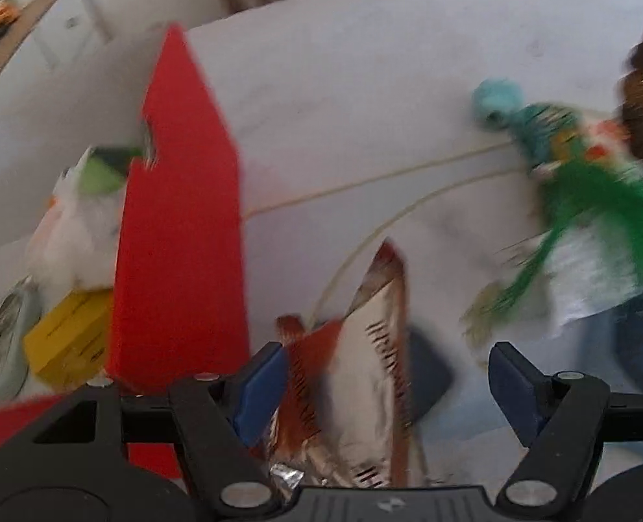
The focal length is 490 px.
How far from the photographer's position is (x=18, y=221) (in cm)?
33.6

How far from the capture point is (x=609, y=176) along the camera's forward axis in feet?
0.630

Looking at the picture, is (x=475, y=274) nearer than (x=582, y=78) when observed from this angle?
Yes

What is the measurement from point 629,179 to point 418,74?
7.63 inches

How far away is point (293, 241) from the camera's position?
274mm

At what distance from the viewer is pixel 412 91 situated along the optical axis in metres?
0.328

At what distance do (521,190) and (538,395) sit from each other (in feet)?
0.609

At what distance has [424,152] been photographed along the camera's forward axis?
29.0cm

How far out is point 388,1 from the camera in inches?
16.63

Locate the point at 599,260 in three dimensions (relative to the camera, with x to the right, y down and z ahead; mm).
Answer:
(118, 1, 183)

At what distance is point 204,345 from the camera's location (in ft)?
0.607

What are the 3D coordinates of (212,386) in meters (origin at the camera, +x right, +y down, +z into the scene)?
(-0.024, 0.027, 0.102)

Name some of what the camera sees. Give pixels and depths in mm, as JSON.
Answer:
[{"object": "white plastic bag", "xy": [71, 225], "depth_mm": 216}, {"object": "yellow packet", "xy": [64, 344], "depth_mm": 229}, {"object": "round tin", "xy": [1, 344], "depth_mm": 265}, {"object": "green tasselled toy", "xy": [595, 219], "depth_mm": 186}]

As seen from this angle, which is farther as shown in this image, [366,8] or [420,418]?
[366,8]

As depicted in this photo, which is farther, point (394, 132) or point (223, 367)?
point (394, 132)

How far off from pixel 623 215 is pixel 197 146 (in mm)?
208

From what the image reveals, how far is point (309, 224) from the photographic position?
279 mm

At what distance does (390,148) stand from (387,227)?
6.4cm
